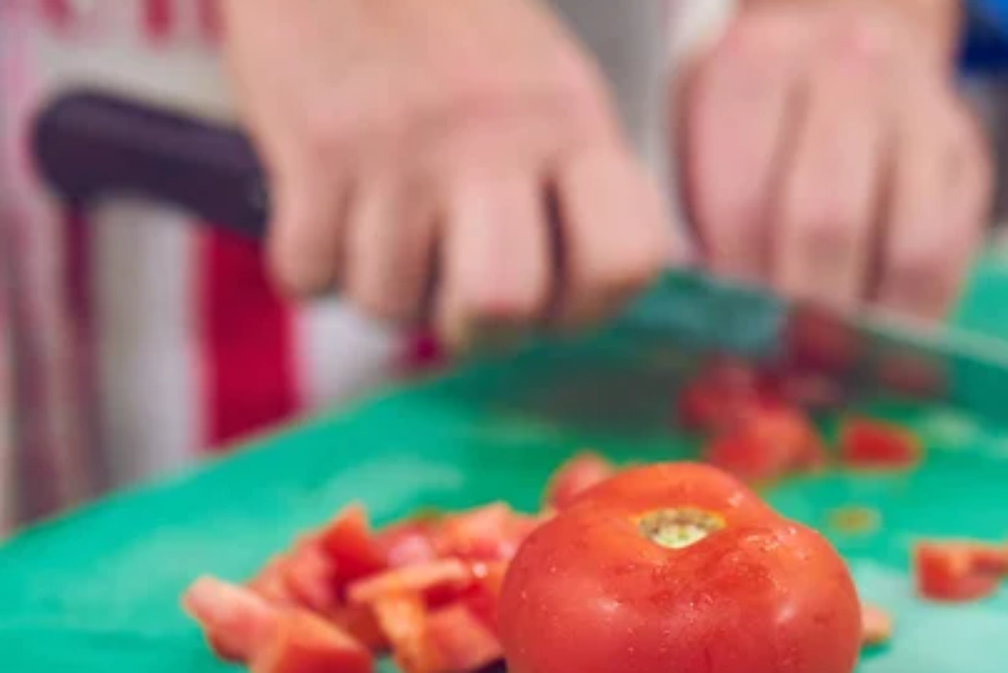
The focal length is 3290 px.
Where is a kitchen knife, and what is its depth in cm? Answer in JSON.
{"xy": [734, 311], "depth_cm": 87.3}
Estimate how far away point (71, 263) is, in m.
0.94
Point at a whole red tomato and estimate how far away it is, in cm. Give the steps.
Location: (679, 624)
Opposite edges: (501, 604), (859, 646)
Size in pixels = √((859 - 501)² + (646 - 604)²) = 360 px
Physical size ≈ 6.8 cm
Distance from the camera = focal length · physical size / size in pixels = 3290 · 6.8 / 360 = 62.1 cm
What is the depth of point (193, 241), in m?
0.94
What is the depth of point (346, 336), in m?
0.98
